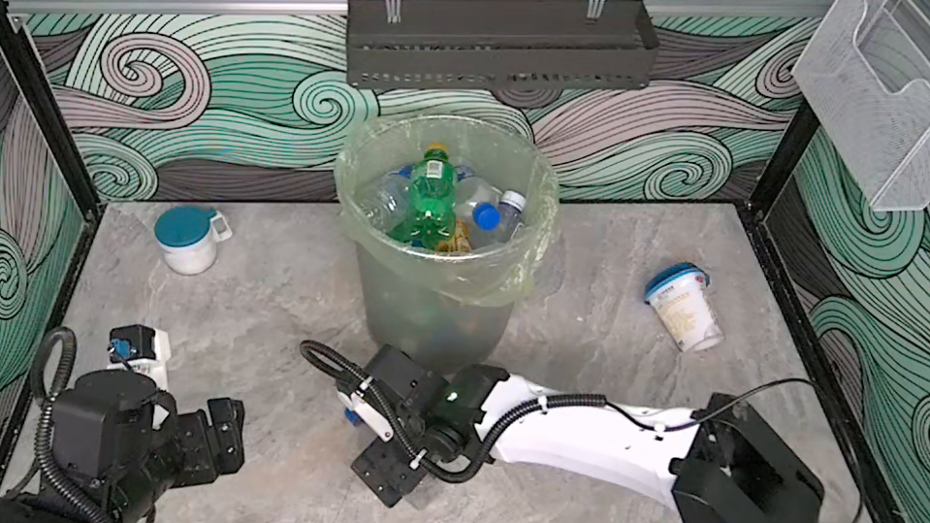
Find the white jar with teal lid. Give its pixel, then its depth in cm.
(188, 236), 108.4 cm
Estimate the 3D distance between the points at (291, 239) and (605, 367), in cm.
54.3
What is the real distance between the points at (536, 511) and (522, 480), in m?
0.04
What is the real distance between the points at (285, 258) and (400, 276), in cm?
35.7
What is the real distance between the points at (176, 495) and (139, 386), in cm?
45.0
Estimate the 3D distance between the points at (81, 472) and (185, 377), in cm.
54.2
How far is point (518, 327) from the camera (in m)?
1.07
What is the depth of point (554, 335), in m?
1.07
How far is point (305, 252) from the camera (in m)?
1.17
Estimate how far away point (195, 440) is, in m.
0.61
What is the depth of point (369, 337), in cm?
105.7
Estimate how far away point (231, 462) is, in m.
0.63
